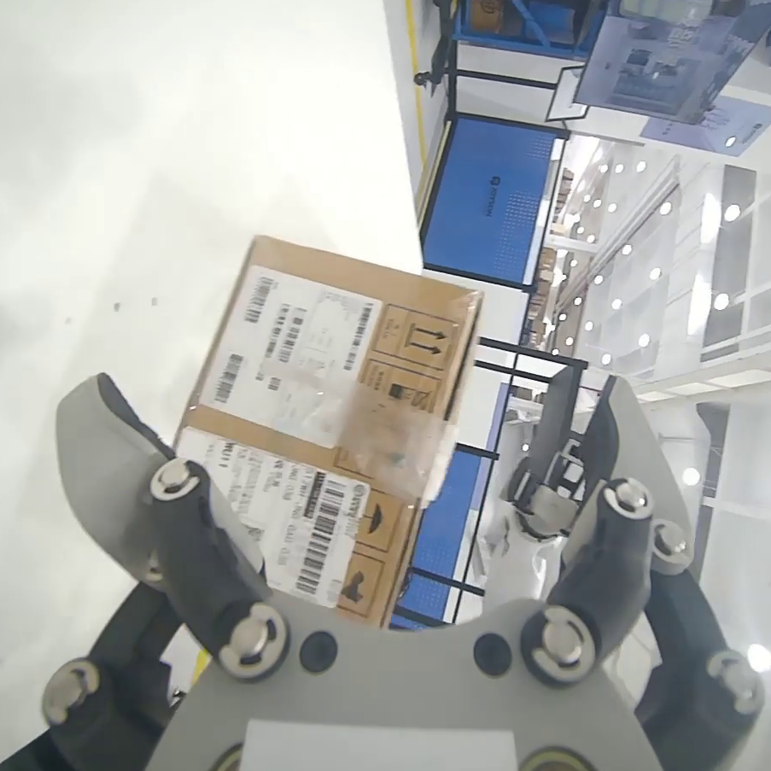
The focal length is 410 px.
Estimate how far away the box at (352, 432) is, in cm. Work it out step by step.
True size ≈ 17.0 cm
Opposite edges: (200, 374), (445, 467)
Apparent size = sqrt((445 - 200)^2 + (467 - 374)^2) = 262 px
Depth = focal length * true size / apparent size = 410 * 17.0 / 262 = 26.6 cm
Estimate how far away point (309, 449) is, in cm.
25.3
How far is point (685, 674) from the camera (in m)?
0.06
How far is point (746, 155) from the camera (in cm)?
321.9
